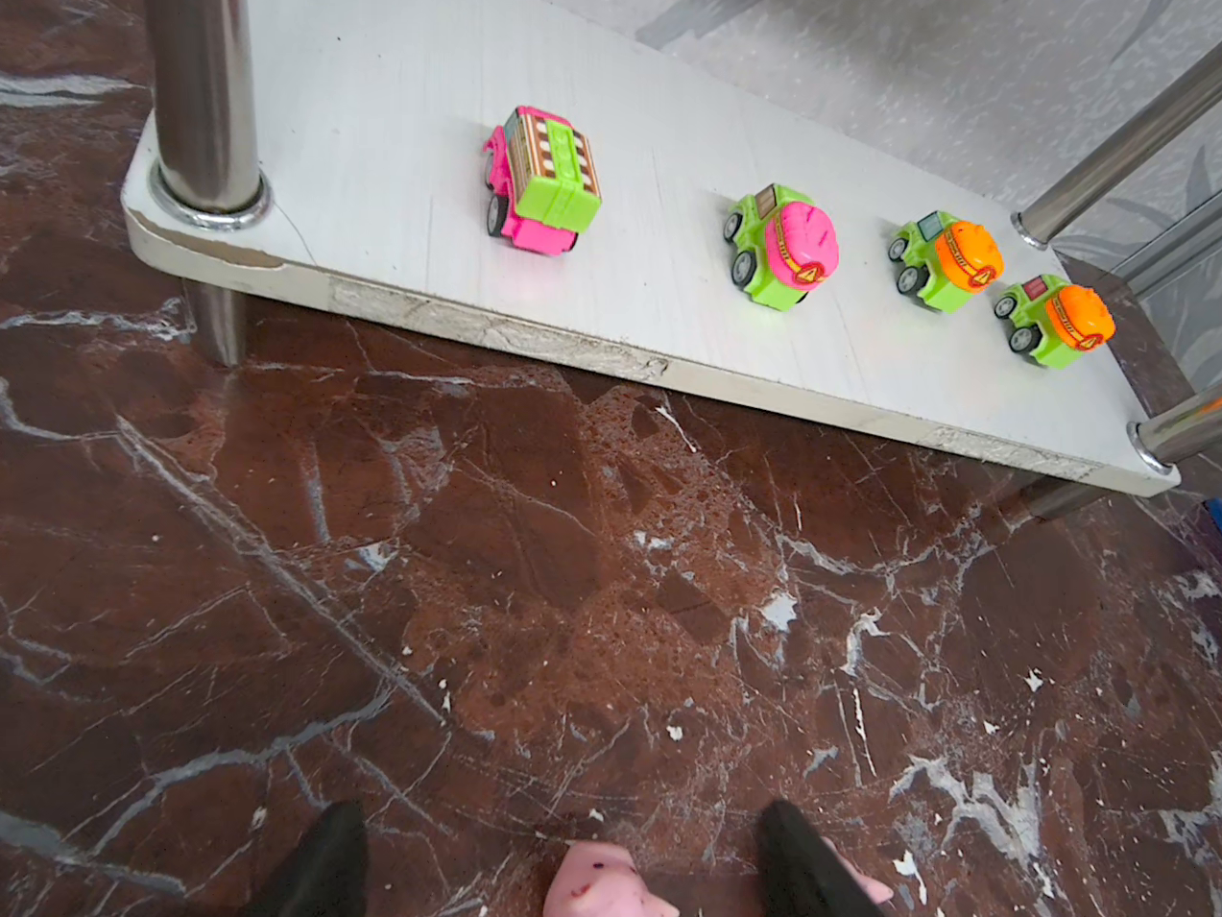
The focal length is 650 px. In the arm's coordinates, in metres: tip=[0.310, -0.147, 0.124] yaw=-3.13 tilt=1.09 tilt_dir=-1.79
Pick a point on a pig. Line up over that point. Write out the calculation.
Pig: at (603, 913)
Where the gripper would land: (399, 888)
Offset right in the image ≈ 0.050 m
Offset up in the image ≈ -0.006 m
Image right, in the arm's axes = (cos(yaw), sin(yaw)) = (cos(-3.13), sin(-3.13)) = (-1.000, -0.012)
Image up, in the arm's axes = (-sin(yaw), cos(yaw)) = (0.012, -1.000)
Move = offset right * image right + offset up * image up = 0.050 * (-1.000, -0.012) + (-0.006) * (0.012, -1.000) = (-0.050, 0.005) m
New position = tip + move = (0.310, -0.147) + (-0.050, 0.005) = (0.260, -0.142) m
Length of the move = sqrt((-0.050)^2 + 0.005^2) = 0.050 m
Already lined up (within 0.02 m)? 0.050 >= 0.02, so no
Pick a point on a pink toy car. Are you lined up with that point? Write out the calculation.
Pink toy car: at (539, 156)
Where the gripper would land: (399, 888)
Offset right in the image ≈ -0.003 m
Offset up in the image ≈ 0.176 m
Image right, in the arm's axes = (cos(yaw), sin(yaw)) = (cos(-3.13), sin(-3.13)) = (-1.000, -0.012)
Image up, in the arm's axes = (-sin(yaw), cos(yaw)) = (0.012, -1.000)
Move = offset right * image right + offset up * image up = -0.003 * (-1.000, -0.012) + 0.176 * (0.012, -1.000) = (0.005, -0.176) m
New position = tip + move = (0.310, -0.147) + (0.005, -0.176) = (0.315, -0.323) m
Length of the move = sqrt(0.005^2 + (-0.176)^2) = 0.176 m
Lined up (within 0.02 m)? 0.176 >= 0.02, so no
